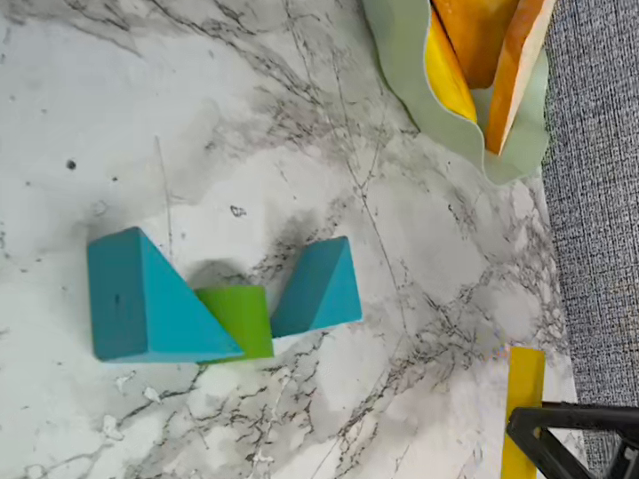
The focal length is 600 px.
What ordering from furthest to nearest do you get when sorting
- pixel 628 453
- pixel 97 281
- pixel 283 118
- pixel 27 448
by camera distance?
pixel 283 118 → pixel 628 453 → pixel 97 281 → pixel 27 448

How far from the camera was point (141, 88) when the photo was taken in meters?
0.270

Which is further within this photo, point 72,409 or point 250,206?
point 250,206

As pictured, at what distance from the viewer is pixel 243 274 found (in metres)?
0.288

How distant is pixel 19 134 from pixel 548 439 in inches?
9.48

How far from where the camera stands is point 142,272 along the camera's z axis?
0.218m

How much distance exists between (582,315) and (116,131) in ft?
1.810

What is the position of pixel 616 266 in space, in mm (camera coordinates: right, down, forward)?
(335, 25, 622)

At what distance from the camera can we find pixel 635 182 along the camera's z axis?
611 mm

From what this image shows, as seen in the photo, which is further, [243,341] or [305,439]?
[305,439]

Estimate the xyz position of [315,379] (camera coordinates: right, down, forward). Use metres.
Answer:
(0.000, 0.067, 0.310)

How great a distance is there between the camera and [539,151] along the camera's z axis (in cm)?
44.9

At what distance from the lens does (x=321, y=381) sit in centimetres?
31.2

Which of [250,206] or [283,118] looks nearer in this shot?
[250,206]

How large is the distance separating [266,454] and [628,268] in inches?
19.81

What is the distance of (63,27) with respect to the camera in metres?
0.251

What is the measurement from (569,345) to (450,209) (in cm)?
27.1

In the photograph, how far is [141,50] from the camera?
10.78 inches

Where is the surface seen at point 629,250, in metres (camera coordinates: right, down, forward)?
(0.346, 0.007, 0.614)

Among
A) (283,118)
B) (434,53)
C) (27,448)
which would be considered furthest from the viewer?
(434,53)

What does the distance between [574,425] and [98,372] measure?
0.668 ft

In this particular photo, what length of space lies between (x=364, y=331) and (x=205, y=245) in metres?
0.110

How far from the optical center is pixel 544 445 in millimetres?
271
